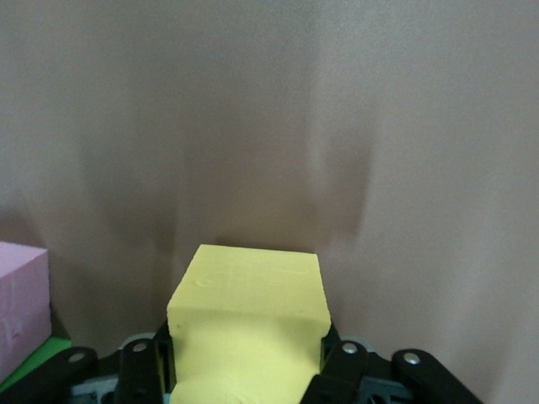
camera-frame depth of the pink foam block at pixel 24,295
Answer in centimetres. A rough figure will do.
17 centimeters.
